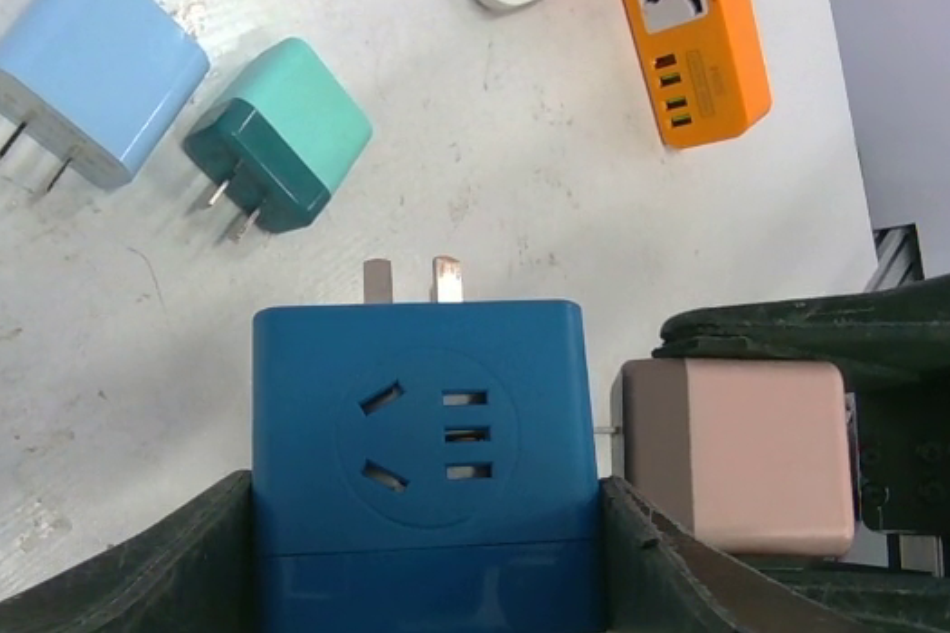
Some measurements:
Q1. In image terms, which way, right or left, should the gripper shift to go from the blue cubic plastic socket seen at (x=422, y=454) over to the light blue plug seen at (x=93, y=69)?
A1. left

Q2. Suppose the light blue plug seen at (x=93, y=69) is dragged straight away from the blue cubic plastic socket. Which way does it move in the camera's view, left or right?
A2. left

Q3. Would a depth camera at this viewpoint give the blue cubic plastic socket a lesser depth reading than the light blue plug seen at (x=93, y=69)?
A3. yes

